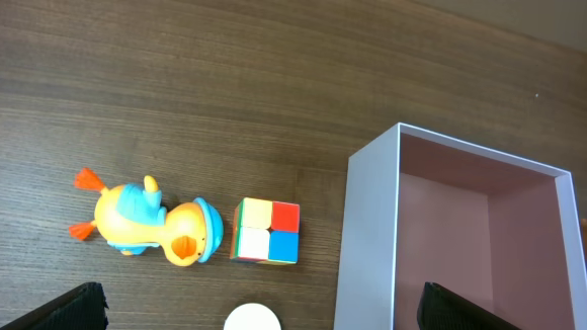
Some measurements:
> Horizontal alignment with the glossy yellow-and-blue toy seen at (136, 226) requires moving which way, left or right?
Left
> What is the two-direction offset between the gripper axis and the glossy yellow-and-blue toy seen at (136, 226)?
9.8 cm left, then 6.9 cm down
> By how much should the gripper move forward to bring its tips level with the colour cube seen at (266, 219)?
16.3 cm
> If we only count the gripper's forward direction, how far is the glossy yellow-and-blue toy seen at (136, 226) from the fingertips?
14.1 cm
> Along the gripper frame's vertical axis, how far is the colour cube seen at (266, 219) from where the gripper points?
7.6 cm down
